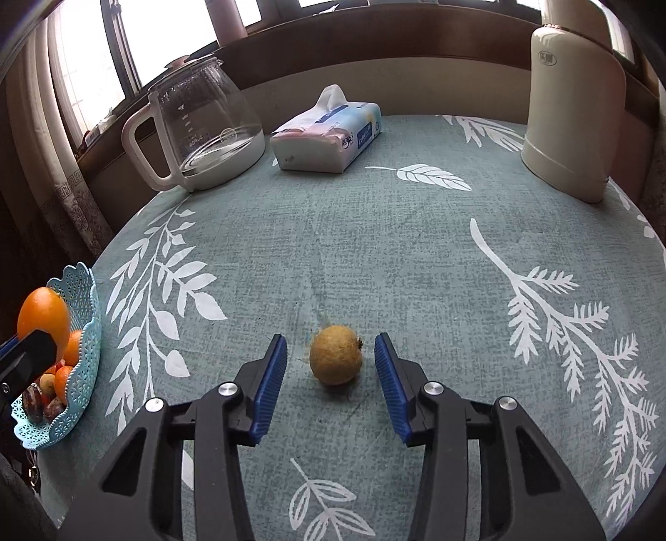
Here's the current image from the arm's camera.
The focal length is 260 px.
**Locate a small brownish-yellow round fruit with one point. Don't guess: give "skip" if it isn't shown.**
column 334, row 360

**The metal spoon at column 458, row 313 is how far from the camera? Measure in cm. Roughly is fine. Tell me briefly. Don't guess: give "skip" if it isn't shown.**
skip

